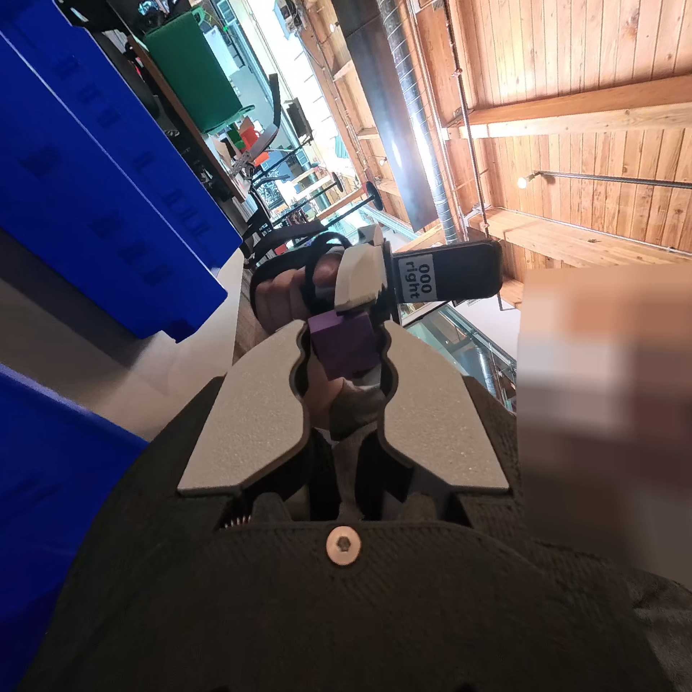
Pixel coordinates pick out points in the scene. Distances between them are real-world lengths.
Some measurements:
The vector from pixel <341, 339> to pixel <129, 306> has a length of 233 mm.
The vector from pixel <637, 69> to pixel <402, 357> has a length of 3366 mm.
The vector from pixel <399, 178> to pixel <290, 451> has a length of 4807 mm.
